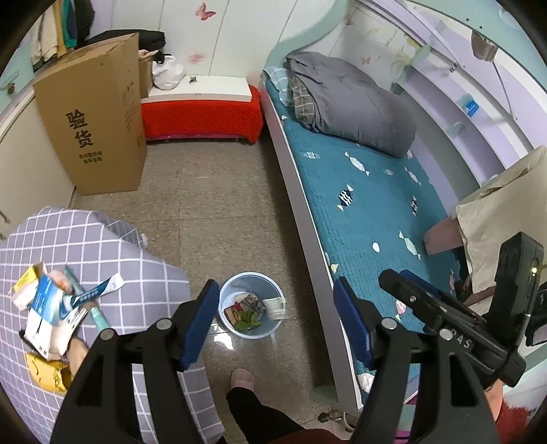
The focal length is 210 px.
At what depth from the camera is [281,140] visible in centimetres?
100.4

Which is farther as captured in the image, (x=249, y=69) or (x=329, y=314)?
(x=249, y=69)

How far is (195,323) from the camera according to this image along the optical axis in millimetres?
78

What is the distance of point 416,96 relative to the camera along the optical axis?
1191 mm

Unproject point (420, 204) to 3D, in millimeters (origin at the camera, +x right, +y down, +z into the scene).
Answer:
(885, -145, 1060)

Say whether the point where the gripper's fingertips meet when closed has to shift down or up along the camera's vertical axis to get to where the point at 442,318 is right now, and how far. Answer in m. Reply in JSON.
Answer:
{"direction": "down", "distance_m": 0.028}

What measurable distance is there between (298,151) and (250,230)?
48.5cm

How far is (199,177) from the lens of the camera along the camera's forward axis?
1.18 meters

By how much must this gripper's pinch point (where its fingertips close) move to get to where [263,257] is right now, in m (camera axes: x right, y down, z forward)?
(-0.060, 0.114, 0.946)

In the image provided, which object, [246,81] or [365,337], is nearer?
[365,337]

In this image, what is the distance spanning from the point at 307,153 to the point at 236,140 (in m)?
0.71

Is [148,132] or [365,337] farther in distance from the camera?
[148,132]

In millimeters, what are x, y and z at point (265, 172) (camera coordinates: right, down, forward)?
(-63, -366, 1344)

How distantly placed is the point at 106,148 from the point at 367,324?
1122 millimetres

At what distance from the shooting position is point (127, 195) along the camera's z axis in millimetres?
979

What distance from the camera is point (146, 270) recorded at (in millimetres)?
258

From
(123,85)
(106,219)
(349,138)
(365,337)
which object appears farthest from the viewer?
(349,138)

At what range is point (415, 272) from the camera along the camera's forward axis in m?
0.79

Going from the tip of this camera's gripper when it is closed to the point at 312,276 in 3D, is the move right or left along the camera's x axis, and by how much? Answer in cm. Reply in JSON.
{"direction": "right", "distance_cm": 14.4}

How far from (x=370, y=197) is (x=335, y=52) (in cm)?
114.5

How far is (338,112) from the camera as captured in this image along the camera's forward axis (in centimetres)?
90.1

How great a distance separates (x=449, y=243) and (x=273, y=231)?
905mm

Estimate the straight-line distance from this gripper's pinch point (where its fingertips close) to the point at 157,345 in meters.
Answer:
0.08

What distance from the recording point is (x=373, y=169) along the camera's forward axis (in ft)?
3.42

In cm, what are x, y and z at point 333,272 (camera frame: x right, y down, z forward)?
(19.6, 14.8, 67.9)

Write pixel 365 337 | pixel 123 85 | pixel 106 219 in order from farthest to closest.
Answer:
pixel 123 85
pixel 106 219
pixel 365 337

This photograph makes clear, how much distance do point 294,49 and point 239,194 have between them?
3.534ft
